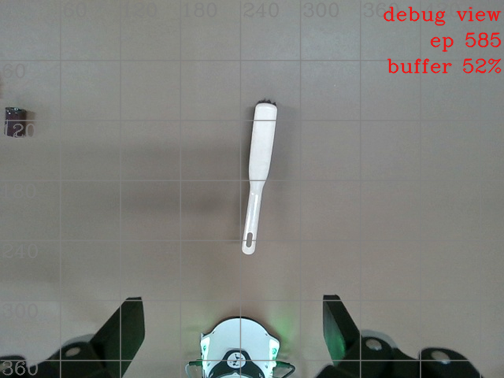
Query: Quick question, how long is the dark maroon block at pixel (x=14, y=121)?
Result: 2.3 in.
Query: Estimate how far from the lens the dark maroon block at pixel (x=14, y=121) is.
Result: 22.8 in.
